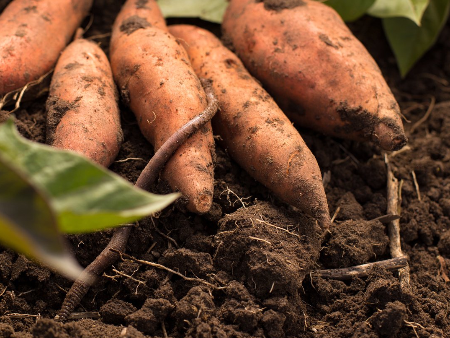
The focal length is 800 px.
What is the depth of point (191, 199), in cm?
48.4
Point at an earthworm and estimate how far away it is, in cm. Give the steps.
Position in the image: (140, 183)
Endpoints: (60, 320), (211, 84)
Size in the image = sqrt((211 - 60)**2 + (320 - 84)**2) = 280 px
Real size ~ 17.4 cm
Distance from the camera = focal length * real size / size in the image = 800 * 17.4 / 280 = 49.7 cm
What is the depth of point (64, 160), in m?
0.371
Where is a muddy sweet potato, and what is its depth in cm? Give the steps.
Position in the image: (162, 93)
Endpoints: (127, 0), (205, 211)
Size in the image = sqrt((205 - 127)**2 + (211 - 0)**2) = 225 px
Real size ~ 15.1 cm
Distance from the camera = focal length * real size / size in the image = 800 * 15.1 / 225 = 53.7 cm
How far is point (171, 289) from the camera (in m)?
0.475
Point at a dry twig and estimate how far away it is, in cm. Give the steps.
Position in the image: (395, 221)
Endpoints: (386, 155), (402, 284)
Size in the image = sqrt((402 - 386)**2 + (284 - 155)**2) = 130 px
Real size ~ 8.7 cm
Distance from the camera = focal length * real size / size in the image = 800 * 8.7 / 130 = 53.5 cm
